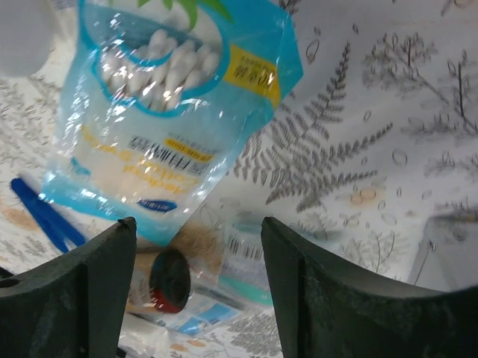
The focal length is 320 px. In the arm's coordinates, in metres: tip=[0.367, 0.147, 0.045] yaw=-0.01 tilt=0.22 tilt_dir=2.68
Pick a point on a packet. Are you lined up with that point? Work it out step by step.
Packet: at (187, 70)
Going straight down, the gripper lands at: (211, 173)
Offset right in the image ≈ -0.010 m
Offset up in the image ≈ 0.060 m
Image right, in the arm's axes = (cos(yaw), sin(yaw)) = (cos(-0.01), sin(-0.01)) = (1.000, -0.010)
Image up, in the arm's axes = (-sin(yaw), cos(yaw)) = (0.010, 1.000)
Move = offset right · image right + offset up · image up = -0.010 · (1.000, -0.010) + 0.060 · (0.010, 1.000) = (-0.009, 0.060) m
Goal = tip + move = (0.367, 0.147) + (-0.009, 0.060) = (0.358, 0.207) m
Distance to move = √((-0.009)² + 0.060²) = 0.061 m
Lined up (within 0.02 m)? 0.061 ≥ 0.02, so no
